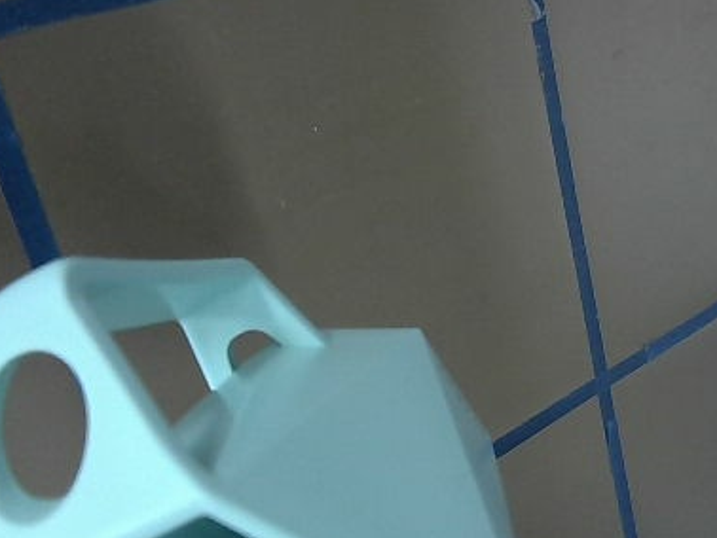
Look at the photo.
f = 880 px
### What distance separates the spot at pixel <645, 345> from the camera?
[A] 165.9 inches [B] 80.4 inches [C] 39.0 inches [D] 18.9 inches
[D]

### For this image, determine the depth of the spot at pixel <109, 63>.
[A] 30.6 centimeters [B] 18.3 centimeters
[A]

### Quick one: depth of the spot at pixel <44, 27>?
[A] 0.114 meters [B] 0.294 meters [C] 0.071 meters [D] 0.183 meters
[B]

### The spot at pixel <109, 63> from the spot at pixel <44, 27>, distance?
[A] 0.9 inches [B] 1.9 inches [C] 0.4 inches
[A]

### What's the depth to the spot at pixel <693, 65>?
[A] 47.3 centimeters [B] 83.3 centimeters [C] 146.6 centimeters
[A]

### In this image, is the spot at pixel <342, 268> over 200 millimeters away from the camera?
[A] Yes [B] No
[A]

